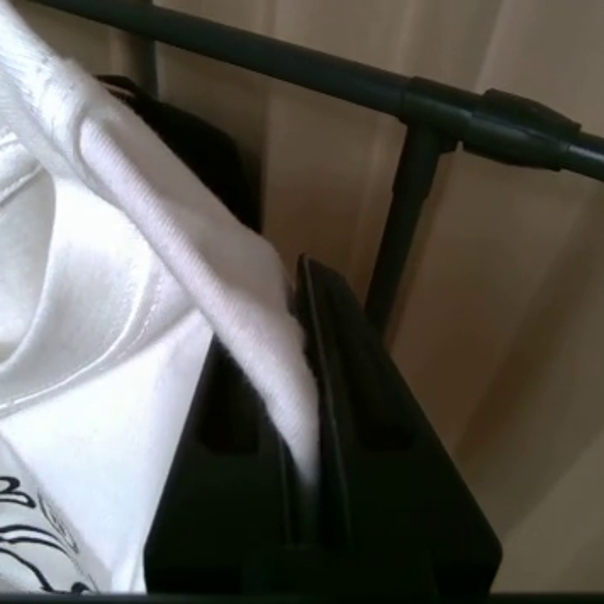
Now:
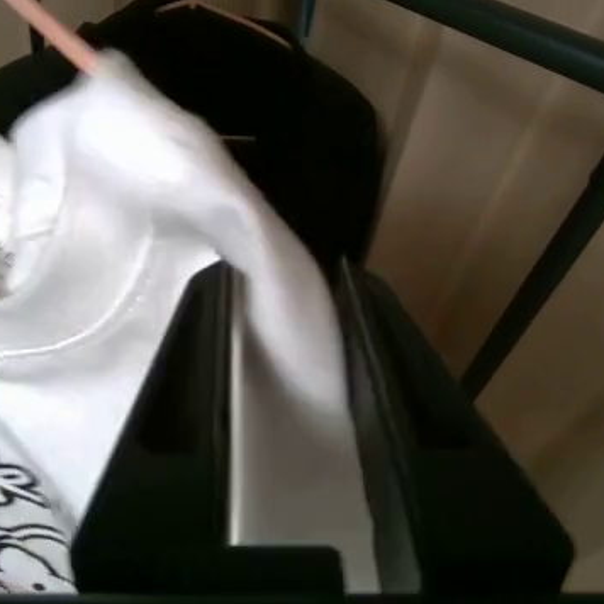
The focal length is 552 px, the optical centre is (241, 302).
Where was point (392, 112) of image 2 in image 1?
[250, 137]
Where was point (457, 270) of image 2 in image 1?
[345, 278]
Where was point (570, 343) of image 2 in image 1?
[455, 328]
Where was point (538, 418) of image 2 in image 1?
[447, 401]
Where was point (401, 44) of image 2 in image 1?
[243, 81]
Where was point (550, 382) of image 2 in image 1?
[448, 367]
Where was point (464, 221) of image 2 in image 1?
[338, 232]
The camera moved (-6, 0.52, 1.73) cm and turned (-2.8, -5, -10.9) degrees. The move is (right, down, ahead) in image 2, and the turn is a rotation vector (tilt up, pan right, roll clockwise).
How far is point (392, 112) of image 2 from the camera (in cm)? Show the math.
In image 1: (250, 137)
Lens distortion: small
Without the rotation = (250, 137) rotated by (2.8, 5, 10.9) degrees = (333, 115)
Parallax in x = 333 - 392 = -59 px
Pixels from centre = 333 - 241 = 92 px
Depth = (focal length * move right - pixels from centre * move ahead) / parallax = (552 * (-6) - 92 * 1.73) / (-59) = (-3312 - 159.16) / (-59) = -3471.16 / (-59) = 58.8 cm
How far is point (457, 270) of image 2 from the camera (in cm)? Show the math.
In image 1: (345, 278)
Lens distortion: small
Without the rotation = (345, 278) rotated by (2.8, 5, 10.9) degrees = (401, 276)
Parallax in x = 401 - 457 = -56 px
Pixels from centre = 401 - 241 = 160 px
Depth = (focal length * move right - pixels from centre * move ahead) / parallax = (552 * (-6) - 160 * 1.73) / (-56) = (-3312 - 276.8) / (-56) = -3588.8 / (-56) = 64.1 cm
